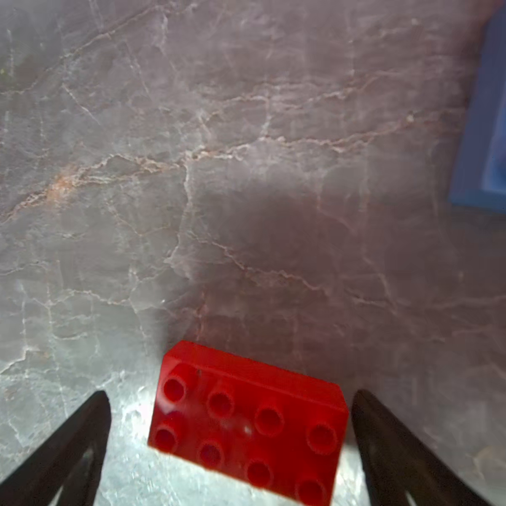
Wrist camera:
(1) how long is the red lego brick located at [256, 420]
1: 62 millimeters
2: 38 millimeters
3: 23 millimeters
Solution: 1: 62 millimeters
